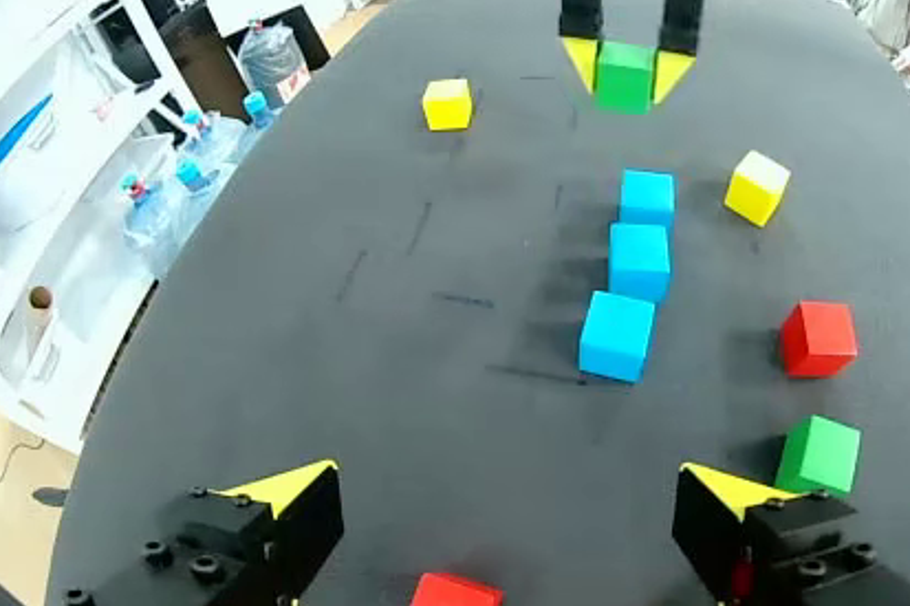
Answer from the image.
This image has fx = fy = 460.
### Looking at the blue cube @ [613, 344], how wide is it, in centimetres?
3.1 cm

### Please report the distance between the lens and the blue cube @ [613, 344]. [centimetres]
20.2 cm

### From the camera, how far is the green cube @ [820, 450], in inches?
6.3 in

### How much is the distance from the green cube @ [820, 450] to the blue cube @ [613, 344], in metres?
0.108 m

